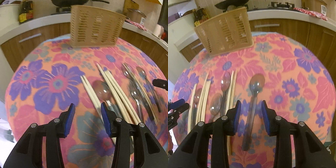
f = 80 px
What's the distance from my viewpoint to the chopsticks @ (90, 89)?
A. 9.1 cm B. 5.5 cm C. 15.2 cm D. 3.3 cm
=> C
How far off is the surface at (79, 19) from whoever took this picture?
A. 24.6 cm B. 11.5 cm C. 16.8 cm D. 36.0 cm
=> C
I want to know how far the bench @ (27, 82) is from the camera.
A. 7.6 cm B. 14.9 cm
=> B
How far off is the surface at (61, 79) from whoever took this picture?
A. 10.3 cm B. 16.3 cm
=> B
